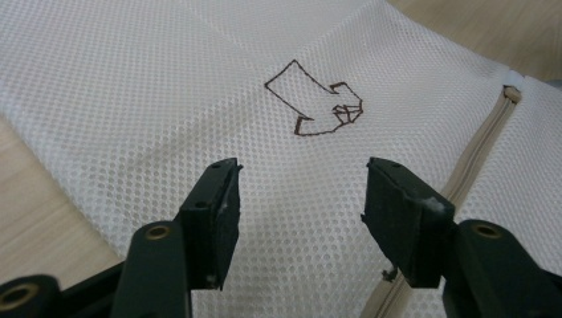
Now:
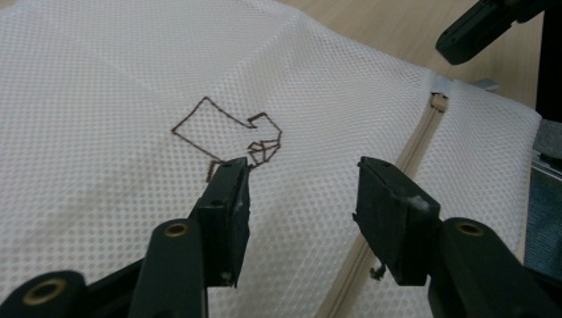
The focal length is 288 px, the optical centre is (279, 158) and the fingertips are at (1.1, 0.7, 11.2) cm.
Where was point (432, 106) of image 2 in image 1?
[505, 96]
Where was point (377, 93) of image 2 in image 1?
[449, 79]
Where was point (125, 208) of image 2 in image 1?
[216, 150]
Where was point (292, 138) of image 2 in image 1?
[371, 106]
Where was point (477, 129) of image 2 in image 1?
[551, 123]
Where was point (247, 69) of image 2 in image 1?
[330, 41]
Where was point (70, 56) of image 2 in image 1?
[170, 11]
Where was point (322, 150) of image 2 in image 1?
[399, 120]
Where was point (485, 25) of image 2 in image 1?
out of view
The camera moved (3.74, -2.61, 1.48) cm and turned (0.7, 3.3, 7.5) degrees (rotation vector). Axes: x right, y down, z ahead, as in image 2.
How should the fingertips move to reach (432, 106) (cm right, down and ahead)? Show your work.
Same point in image 1: (505, 96)
Lens distortion: small
Corrected for the turn = (505, 96) rotated by (-0.7, -3.3, -7.5) degrees = (470, 75)
Shift in x = 470 - 432 = 38 px
Pixels from centre = 470 - 279 = 191 px
Depth = (focal length * move right - pixels from centre * move ahead) / shift = (288 * 3.74 - 191 * 1.48) / 38 = (1077.12 - 282.68) / 38 = 794.44 / 38 = 20.9 cm
Right of the camera = (x - centre x) * depth / focal length = (432 - 279) * 20.9 / 288 = 11.1 cm
Down from the camera = (y - centre y) * depth / focal length = (106 - 158) * 20.9 / 288 = -3.8 cm
Offset = (right, down, depth) - fingertips = (11.1, -3.8, 20.9) - (1.1, 0.7, 11.2) = (10.0, -4.5, 9.7) cm
If I closed now, would that point be between the fingertips? no
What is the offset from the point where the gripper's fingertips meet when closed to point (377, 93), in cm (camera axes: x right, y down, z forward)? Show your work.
Same point in image 1: (449, 79)
Lens distortion: small
Corrected for the turn = (449, 79) rotated by (-0.7, -3.3, -7.5) degrees = (416, 65)
Shift in x = 416 - 377 = 39 px
Pixels from centre = 416 - 279 = 137 px
Depth = (focal length * move right - pixels from centre * move ahead) / shift = (288 * 3.74 - 137 * 1.48) / 39 = (1077.12 - 202.76) / 39 = 874.36 / 39 = 22.4 cm
Right of the camera = (x - centre x) * depth / focal length = (377 - 279) * 22.4 / 288 = 7.6 cm
Down from the camera = (y - centre y) * depth / focal length = (93 - 158) * 22.4 / 288 = -5.1 cm
Offset = (right, down, depth) - fingertips = (7.6, -5.1, 22.4) - (1.1, 0.7, 11.2) = (6.5, -5.8, 11.2) cm
If I closed now, would that point be between the fingertips? no
